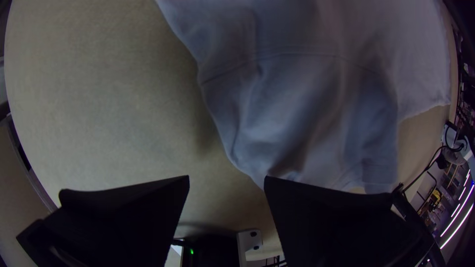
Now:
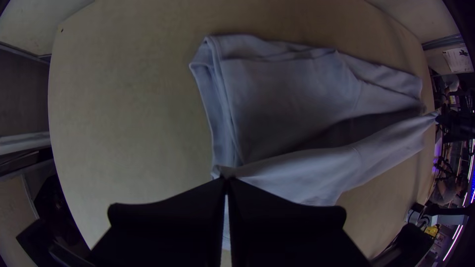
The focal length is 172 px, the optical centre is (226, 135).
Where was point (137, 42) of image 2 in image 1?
out of view
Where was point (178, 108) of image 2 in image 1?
out of view
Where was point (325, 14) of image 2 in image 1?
out of view
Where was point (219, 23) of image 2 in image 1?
out of view
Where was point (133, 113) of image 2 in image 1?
out of view
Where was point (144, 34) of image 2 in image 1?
out of view
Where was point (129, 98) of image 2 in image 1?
out of view
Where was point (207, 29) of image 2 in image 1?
out of view
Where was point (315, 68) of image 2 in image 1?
out of view
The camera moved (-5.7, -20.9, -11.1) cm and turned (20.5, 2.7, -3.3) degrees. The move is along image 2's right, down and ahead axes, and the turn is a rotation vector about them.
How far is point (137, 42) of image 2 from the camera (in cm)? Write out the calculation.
Same point in image 1: out of view, so can't triangulate
Estimated depth ≈ 18.2 cm
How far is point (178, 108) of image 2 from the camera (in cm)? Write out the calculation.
Same point in image 1: out of view, so can't triangulate
Estimated depth ≈ 19.3 cm
